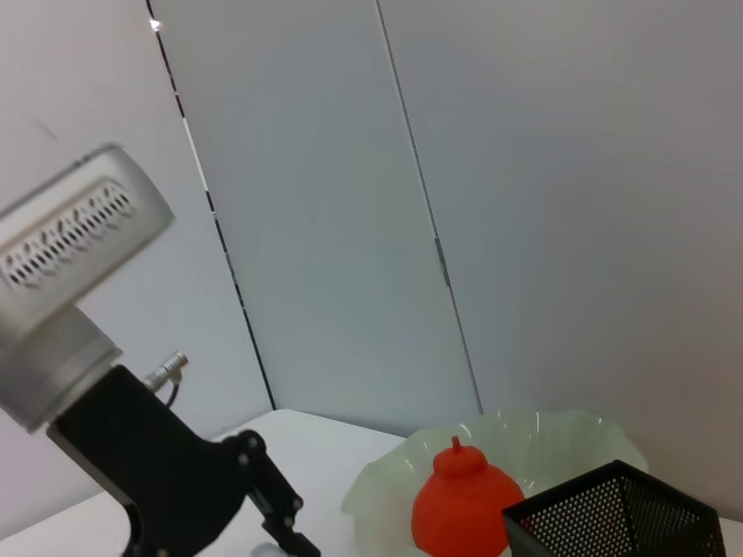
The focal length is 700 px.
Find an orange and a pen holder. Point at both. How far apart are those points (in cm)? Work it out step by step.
Orange: pixel (460, 506), depth ≈ 48.0 cm
Pen holder: pixel (620, 521), depth ≈ 36.2 cm
Difference in the image plane ≈ 7.5 cm
Depth difference = 48.0 − 36.2 = 11.8 cm
Total distance = √(difference in the image plane² + depth difference²) = √(7.5² + 11.8²) = 14.0 cm
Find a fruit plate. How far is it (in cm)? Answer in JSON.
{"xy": [556, 447], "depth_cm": 57.0}
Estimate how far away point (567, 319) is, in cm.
55.5
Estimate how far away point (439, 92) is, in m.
0.588
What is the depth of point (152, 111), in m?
0.908
